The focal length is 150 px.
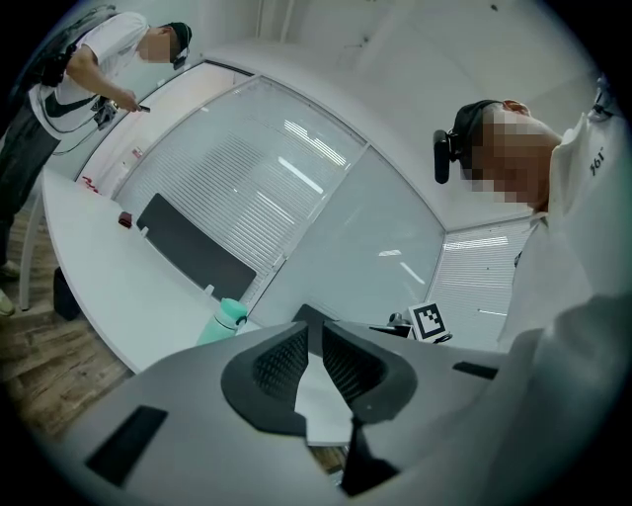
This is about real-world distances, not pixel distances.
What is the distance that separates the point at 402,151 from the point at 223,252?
72.24 inches

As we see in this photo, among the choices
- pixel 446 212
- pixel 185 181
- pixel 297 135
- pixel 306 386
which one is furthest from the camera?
pixel 446 212

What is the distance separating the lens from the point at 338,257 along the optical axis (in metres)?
0.961

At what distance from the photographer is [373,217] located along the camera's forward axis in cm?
107.8

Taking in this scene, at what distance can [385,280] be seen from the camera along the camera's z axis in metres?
1.067

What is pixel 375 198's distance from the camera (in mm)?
1104

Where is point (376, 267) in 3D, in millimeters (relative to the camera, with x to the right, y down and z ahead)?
(445, 125, 1048)

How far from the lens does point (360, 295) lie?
99.2cm

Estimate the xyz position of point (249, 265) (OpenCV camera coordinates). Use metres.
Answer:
(-0.375, 0.084, 0.796)

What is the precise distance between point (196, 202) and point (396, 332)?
1.073 metres

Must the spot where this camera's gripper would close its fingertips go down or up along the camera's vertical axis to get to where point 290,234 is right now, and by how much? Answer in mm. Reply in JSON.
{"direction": "up", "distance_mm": 148}

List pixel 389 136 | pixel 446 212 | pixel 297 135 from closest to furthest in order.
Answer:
pixel 297 135 → pixel 389 136 → pixel 446 212

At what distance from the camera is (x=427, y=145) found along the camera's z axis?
1.366 metres

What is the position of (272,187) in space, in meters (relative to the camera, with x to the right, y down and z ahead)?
(-0.275, -0.395, 0.872)

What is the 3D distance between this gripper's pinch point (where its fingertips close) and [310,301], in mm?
818

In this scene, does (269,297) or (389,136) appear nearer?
(269,297)

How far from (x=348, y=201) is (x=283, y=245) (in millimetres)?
551

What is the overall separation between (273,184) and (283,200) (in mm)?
127

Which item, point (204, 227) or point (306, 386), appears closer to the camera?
point (306, 386)

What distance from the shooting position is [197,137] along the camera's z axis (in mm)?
730

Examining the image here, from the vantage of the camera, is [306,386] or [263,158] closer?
[306,386]

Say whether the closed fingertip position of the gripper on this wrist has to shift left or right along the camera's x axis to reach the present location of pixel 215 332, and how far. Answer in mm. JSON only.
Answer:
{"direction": "left", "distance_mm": 201}

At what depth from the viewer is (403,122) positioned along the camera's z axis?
1.302 metres

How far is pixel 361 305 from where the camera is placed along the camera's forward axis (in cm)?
99.0

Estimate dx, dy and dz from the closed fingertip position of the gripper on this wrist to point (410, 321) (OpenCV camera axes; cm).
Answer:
(14.8, 6.5, 10.0)

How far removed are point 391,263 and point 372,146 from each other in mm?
1051

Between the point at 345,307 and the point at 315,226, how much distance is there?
1.865 ft
